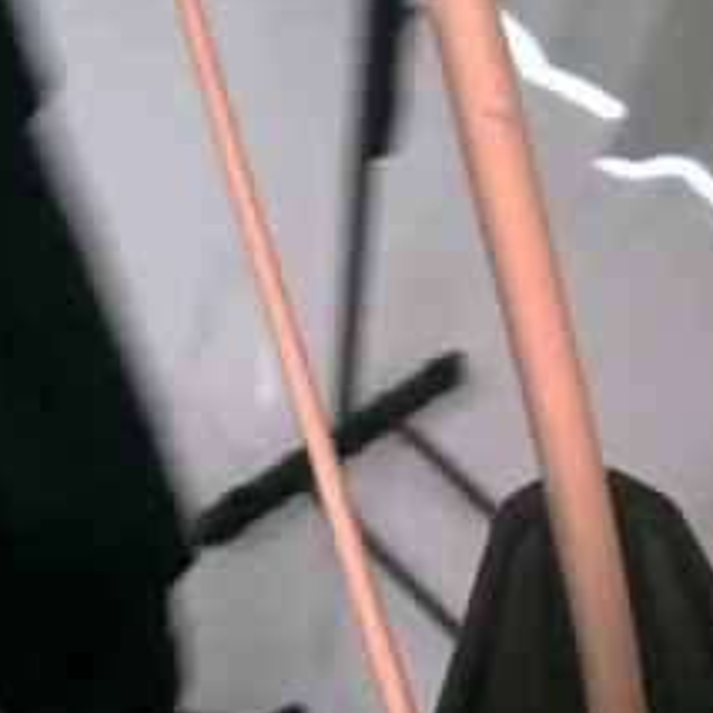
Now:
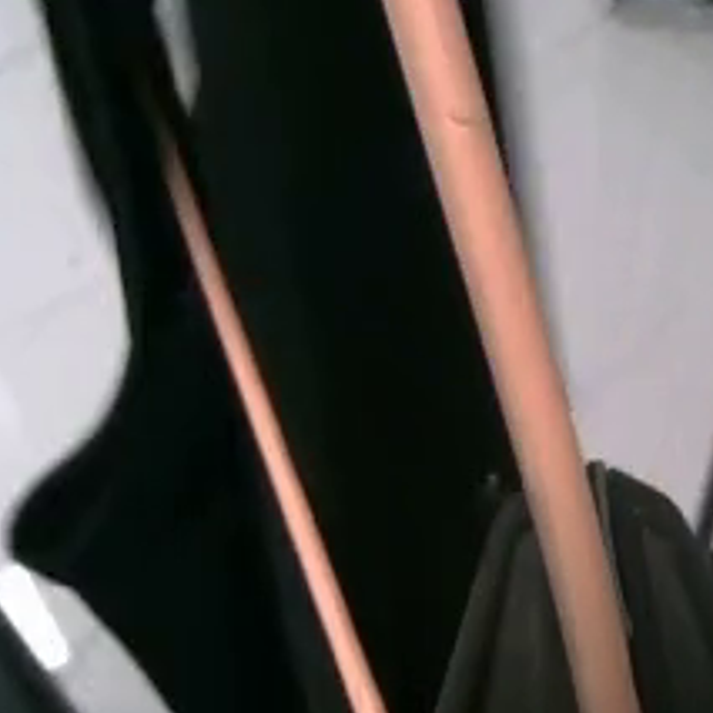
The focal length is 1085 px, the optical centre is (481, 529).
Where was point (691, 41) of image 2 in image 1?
out of view
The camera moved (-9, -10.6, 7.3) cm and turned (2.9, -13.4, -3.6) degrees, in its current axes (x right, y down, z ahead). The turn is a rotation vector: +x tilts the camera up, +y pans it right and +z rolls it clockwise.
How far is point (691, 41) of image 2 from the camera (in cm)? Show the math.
Match in image 1: out of view, so can't triangulate
Depth by eye ≈ 177.5 cm
